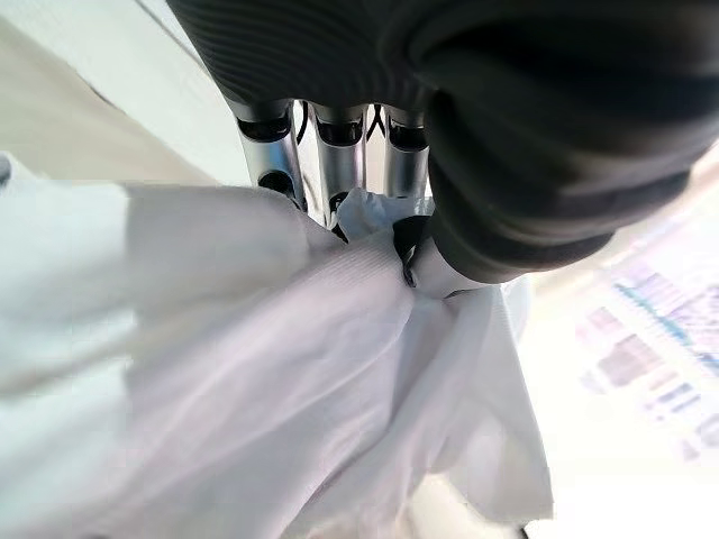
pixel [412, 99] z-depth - 0.063 m
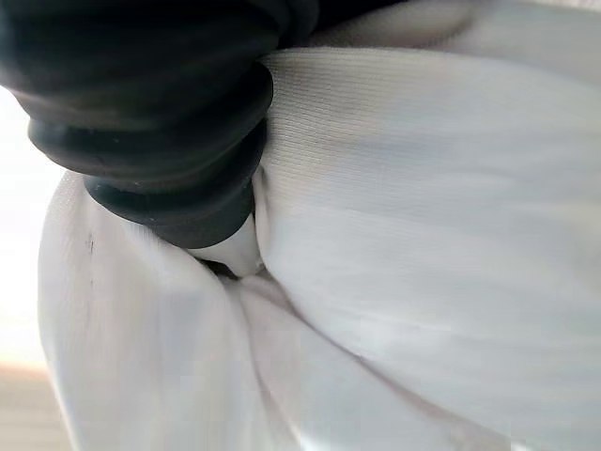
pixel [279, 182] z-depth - 0.068 m
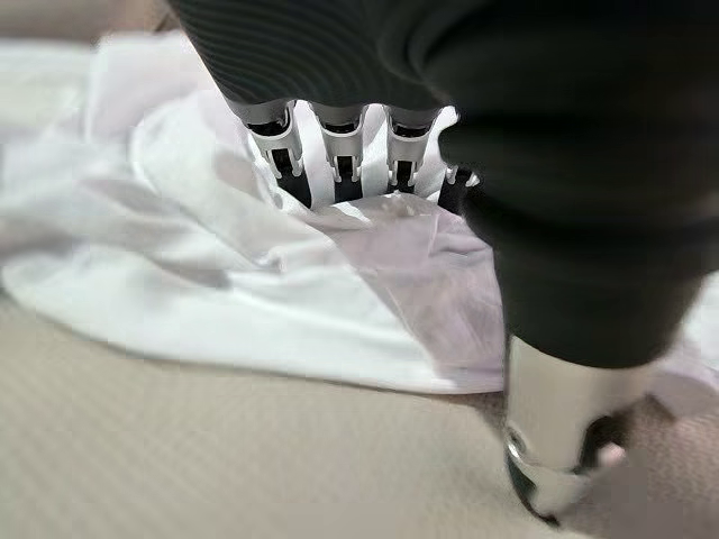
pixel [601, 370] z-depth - 0.052 m
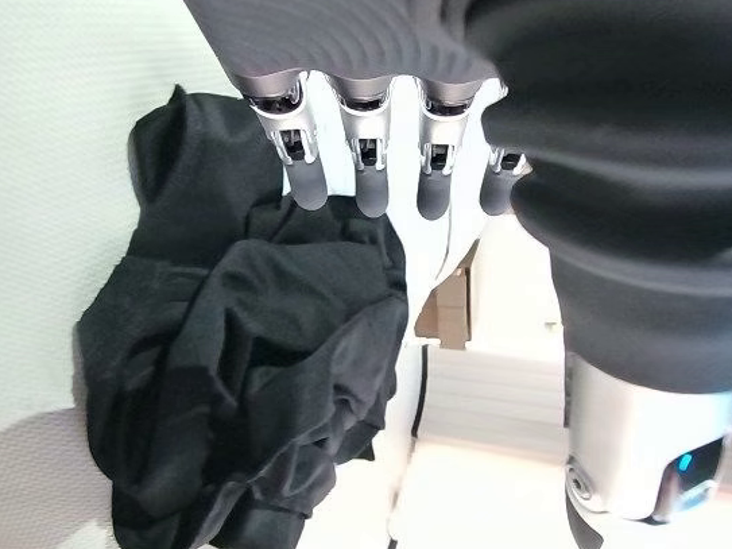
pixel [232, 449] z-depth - 0.234 m
